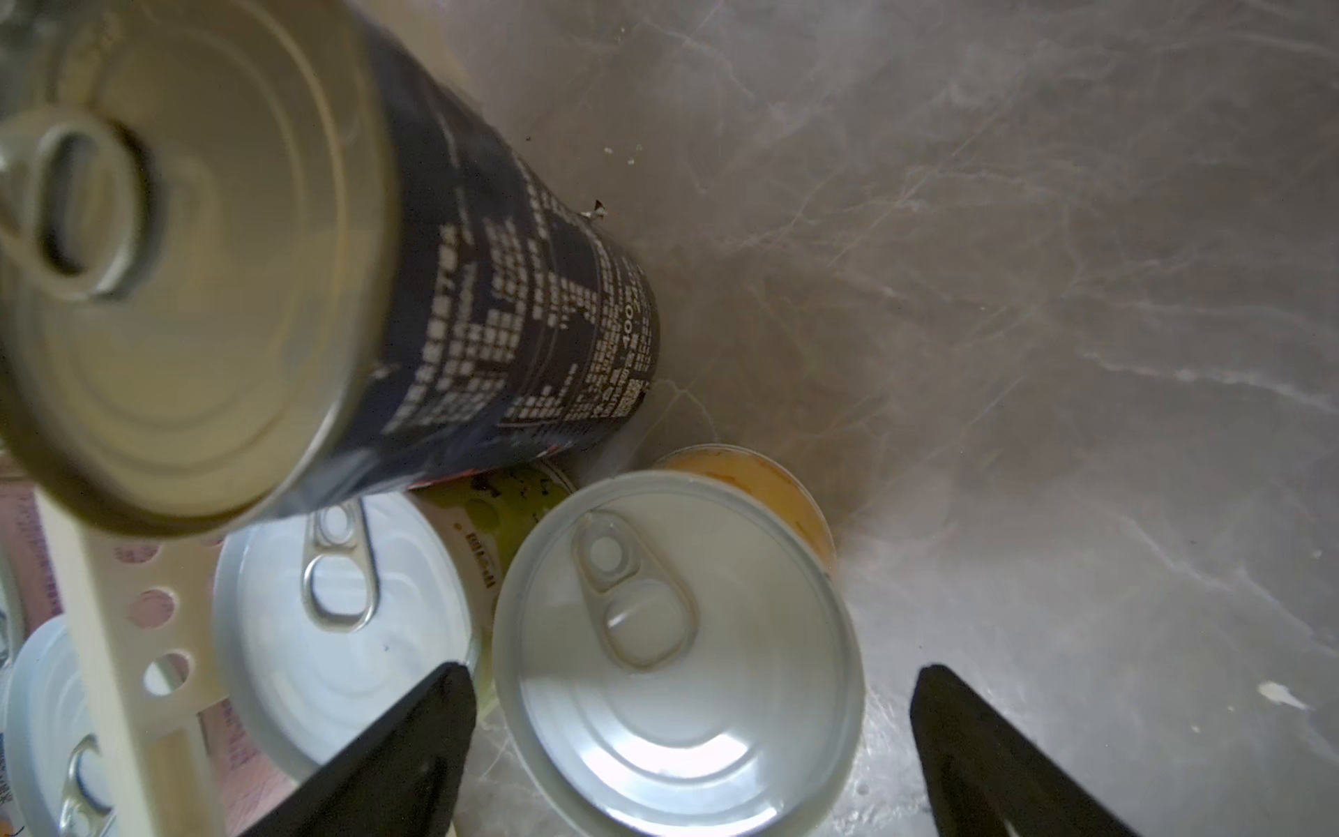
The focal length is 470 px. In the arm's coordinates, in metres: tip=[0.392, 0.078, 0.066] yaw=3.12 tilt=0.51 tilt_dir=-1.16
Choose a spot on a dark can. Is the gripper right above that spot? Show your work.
Dark can: pixel (314, 309)
Where the gripper would land: (686, 690)
Gap right in the picture: about -0.033 m
Gap up in the picture: about 0.062 m
Picture right, in the arm's axes = (cos(yaw), sin(yaw)) = (cos(3.12), sin(3.12)) = (-1.000, 0.022)
Picture up, in the arm's axes = (-sin(yaw), cos(yaw)) = (-0.022, -1.000)
Move = gap right * picture right + gap up * picture up = -0.033 * (-1.000, 0.022) + 0.062 * (-0.022, -1.000) = (0.032, -0.063) m
Goal = tip + move = (0.392, 0.078) + (0.032, -0.063) = (0.424, 0.015) m
Distance to move = sqrt(0.032^2 + (-0.063)^2) = 0.071 m
Lined up (within 0.02 m)? 0.071 >= 0.02, so no
